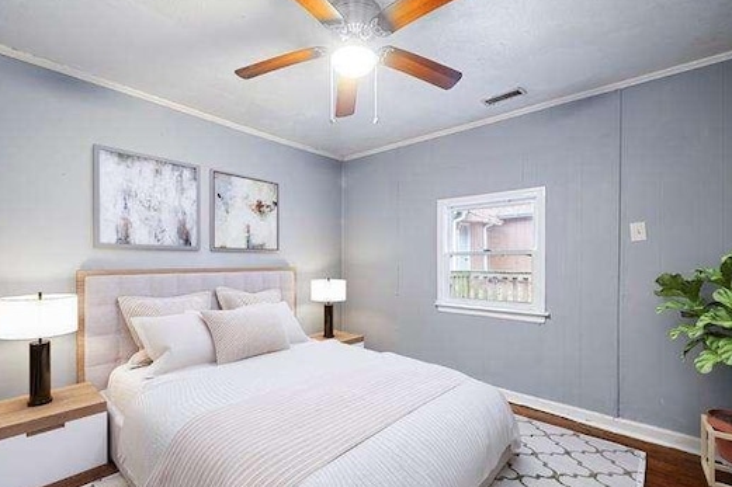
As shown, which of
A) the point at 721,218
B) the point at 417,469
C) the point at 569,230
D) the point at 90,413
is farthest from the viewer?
the point at 569,230

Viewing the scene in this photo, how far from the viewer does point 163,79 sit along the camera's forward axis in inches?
102

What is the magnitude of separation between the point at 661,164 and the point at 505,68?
1.32 metres

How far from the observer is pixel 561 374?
301 cm

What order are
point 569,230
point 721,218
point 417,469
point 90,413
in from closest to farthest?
point 417,469 → point 90,413 → point 721,218 → point 569,230

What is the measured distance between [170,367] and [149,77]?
207cm

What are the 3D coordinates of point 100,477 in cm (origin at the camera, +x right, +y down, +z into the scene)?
(-157, 139, 198)

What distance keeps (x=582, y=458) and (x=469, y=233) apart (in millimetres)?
2120

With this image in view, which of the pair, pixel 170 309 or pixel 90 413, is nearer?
pixel 90 413

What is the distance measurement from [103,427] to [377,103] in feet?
9.86

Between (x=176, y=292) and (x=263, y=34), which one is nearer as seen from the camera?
(x=263, y=34)

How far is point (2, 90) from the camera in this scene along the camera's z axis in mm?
2181

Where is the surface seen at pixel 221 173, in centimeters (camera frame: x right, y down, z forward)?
(-137, -65, 331)

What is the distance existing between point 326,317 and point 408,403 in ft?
6.76

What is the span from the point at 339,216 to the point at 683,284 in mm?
3287

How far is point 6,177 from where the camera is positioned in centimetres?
218

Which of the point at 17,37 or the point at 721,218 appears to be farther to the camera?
the point at 721,218

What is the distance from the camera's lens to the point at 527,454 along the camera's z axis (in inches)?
93.7

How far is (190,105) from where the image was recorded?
10.0 feet

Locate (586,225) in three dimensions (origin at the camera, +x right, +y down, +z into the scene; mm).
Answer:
(1754, -139, 2943)

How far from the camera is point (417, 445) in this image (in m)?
1.49

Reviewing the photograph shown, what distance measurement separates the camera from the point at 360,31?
182 cm

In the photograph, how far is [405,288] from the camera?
3.98 m
